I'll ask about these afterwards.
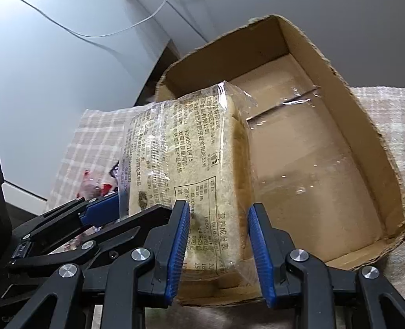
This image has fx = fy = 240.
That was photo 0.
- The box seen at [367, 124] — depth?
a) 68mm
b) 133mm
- b
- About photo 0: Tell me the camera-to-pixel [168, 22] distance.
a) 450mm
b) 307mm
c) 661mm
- c
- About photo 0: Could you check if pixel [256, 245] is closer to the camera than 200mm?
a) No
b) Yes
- b
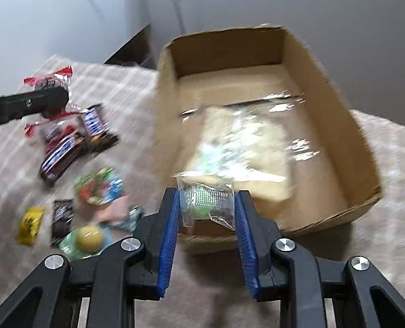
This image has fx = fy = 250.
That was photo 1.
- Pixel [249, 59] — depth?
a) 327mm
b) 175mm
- a
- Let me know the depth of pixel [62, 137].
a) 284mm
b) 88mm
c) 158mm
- a
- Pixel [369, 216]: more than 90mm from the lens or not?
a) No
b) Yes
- b
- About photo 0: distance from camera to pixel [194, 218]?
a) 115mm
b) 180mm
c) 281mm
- a
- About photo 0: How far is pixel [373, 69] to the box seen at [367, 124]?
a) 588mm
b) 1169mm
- a
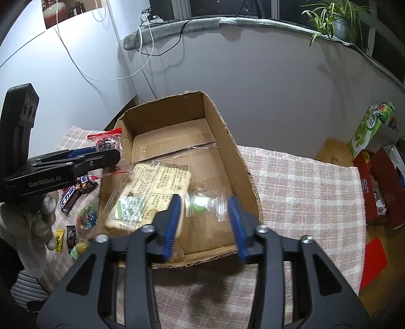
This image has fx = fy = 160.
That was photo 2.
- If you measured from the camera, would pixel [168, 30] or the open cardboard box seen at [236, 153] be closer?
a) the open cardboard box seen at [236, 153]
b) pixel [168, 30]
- a
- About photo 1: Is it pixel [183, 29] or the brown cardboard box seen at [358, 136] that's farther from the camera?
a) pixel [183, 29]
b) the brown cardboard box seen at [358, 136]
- a
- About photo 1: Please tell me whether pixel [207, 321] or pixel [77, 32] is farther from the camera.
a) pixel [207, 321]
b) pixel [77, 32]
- b
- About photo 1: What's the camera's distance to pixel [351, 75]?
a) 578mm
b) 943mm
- a
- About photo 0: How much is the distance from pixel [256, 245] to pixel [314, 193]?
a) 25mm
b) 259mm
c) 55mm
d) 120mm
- d
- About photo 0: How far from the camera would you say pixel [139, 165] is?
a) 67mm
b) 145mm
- b
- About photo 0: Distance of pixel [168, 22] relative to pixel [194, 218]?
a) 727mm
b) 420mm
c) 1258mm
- a
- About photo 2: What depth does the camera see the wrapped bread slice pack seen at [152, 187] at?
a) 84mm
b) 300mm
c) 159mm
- c
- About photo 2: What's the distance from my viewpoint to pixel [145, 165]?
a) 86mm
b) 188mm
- b
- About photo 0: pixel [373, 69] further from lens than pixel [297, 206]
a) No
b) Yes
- b
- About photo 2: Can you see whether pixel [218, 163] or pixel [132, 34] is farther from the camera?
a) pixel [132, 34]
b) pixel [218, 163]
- a
